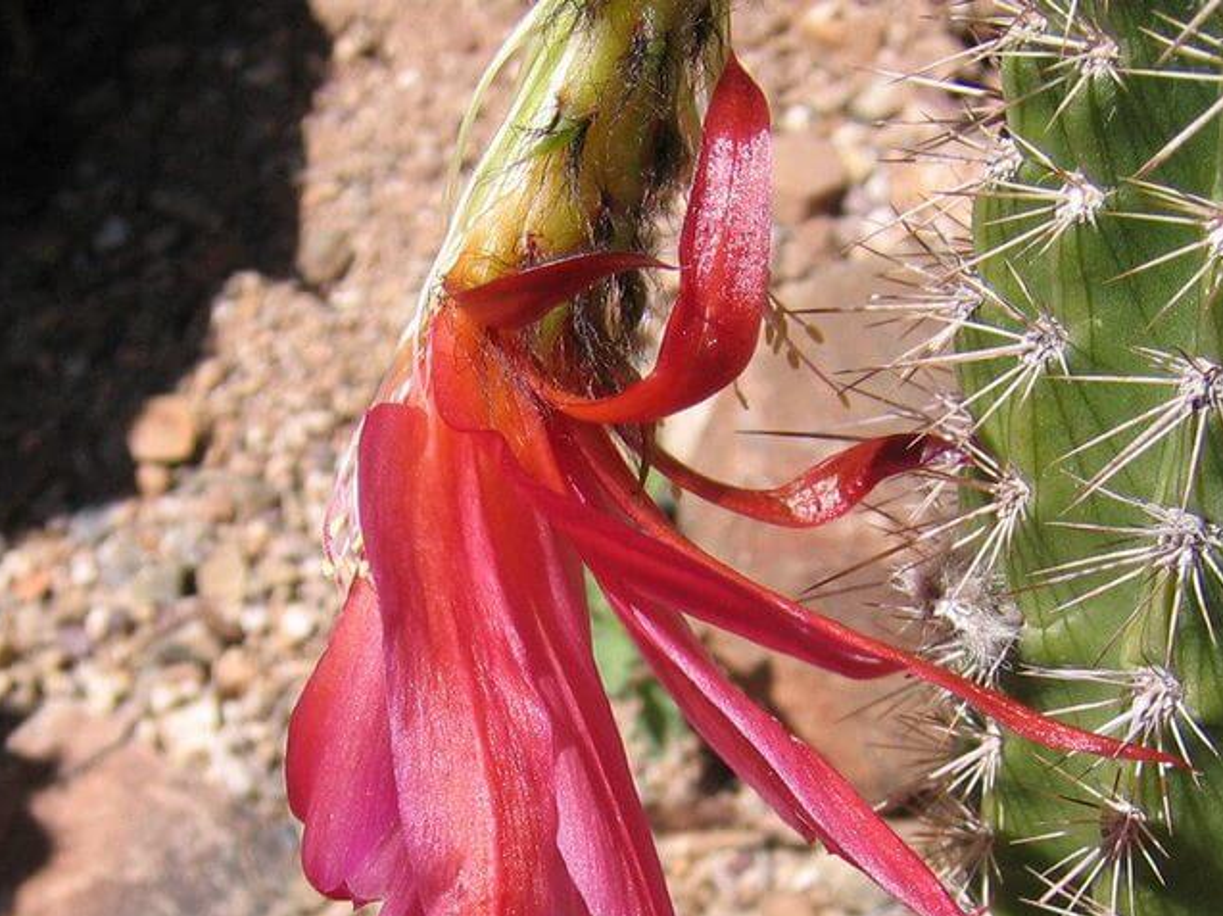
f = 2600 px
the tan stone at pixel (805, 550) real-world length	0.09 metres
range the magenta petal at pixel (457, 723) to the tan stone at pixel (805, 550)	0.23 metres
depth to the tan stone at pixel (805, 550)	0.44 metres
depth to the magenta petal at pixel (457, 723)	0.22 metres
